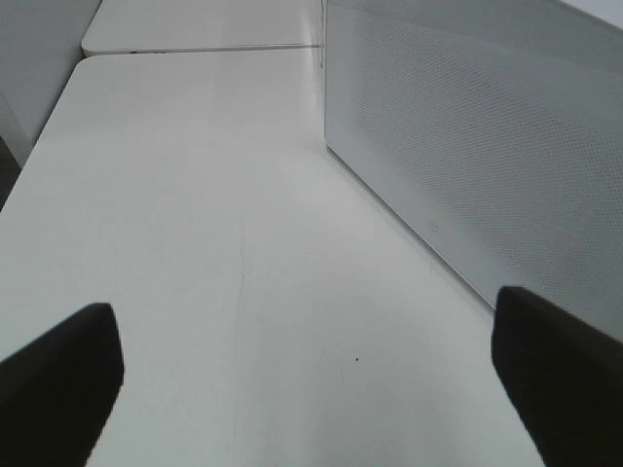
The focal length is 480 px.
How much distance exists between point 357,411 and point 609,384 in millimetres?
296

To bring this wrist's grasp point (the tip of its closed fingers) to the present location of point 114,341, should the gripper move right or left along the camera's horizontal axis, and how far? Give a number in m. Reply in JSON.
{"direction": "left", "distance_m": 0.047}

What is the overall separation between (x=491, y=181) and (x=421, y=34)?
0.115m

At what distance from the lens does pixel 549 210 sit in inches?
12.06

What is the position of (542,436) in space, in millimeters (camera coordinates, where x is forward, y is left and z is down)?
(102, -49, 47)

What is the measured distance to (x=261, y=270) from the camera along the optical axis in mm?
435

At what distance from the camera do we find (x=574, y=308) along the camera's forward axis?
32.0cm

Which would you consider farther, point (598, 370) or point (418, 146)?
point (418, 146)

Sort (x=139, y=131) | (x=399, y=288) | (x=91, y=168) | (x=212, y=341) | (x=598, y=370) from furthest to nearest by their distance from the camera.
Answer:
(x=139, y=131) → (x=91, y=168) → (x=399, y=288) → (x=212, y=341) → (x=598, y=370)

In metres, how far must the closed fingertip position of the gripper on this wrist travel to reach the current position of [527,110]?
0.234

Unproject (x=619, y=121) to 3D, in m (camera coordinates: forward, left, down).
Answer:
(0.244, -0.156, -0.046)

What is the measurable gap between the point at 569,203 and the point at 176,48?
58.4cm

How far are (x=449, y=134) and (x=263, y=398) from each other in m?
0.240

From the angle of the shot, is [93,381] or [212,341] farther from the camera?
[212,341]

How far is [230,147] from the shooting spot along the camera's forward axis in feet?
1.807

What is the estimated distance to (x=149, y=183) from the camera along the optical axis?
515 mm

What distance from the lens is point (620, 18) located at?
0.751 ft

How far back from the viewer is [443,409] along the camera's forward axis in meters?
0.351

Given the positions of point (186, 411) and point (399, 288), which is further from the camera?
point (399, 288)

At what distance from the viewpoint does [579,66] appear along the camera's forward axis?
25.1cm

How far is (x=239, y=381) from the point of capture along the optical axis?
1.206 ft

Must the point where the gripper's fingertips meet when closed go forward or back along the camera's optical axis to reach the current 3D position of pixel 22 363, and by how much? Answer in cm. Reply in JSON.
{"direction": "back", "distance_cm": 3.2}

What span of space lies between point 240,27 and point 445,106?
48.3 cm

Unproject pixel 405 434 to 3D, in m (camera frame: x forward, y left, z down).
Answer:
(0.340, -0.067, 0.156)

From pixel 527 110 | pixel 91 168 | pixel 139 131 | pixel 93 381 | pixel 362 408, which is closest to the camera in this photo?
pixel 93 381

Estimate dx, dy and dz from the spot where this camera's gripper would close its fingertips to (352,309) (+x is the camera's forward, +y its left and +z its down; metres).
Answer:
(0.286, -0.037, 0.051)

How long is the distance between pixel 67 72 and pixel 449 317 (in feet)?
1.917
